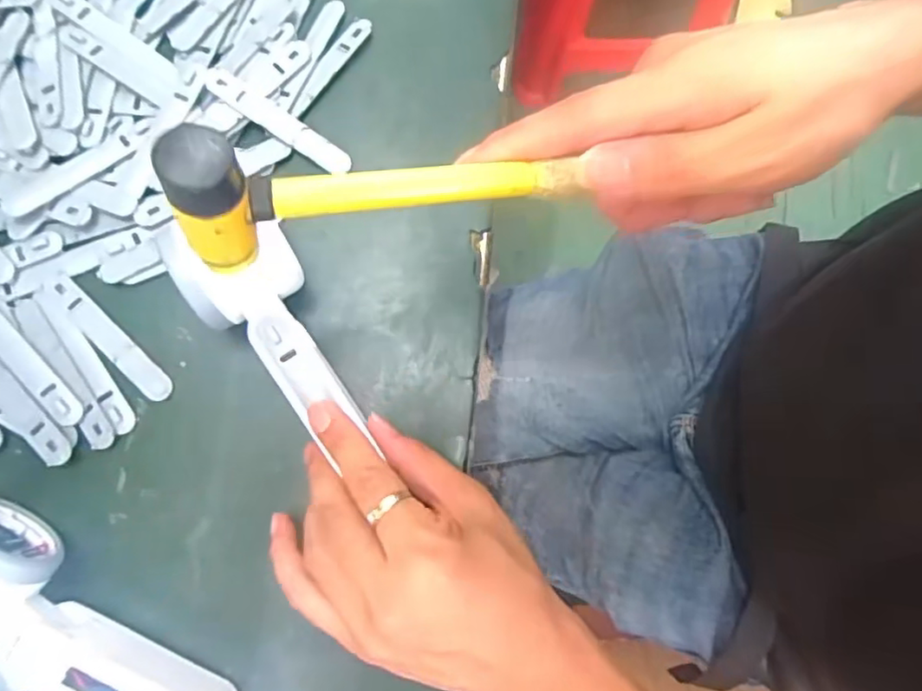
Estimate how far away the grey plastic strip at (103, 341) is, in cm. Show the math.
Edge pixels: (49, 278), (168, 397)
Actual size ≈ 9.3 cm
Apparent size = √((168 - 49)² + (397 - 278)²) = 168 px
Focal length ≈ 610 px
Depth = focal length · actual size / apparent size = 610 · 9.3 / 168 = 33.8 cm
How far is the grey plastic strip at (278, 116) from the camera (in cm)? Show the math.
Edge pixels: (206, 73), (348, 171)
Actual size ≈ 10.1 cm
Apparent size = √((348 - 206)² + (171 - 73)²) = 173 px
Depth = focal length · actual size / apparent size = 610 · 10.1 / 173 = 35.6 cm
